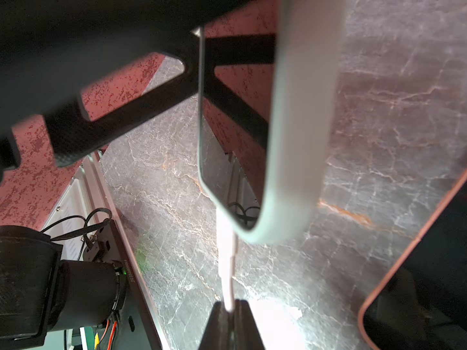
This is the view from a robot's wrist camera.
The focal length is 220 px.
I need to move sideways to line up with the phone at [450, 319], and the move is 4 in to the right.
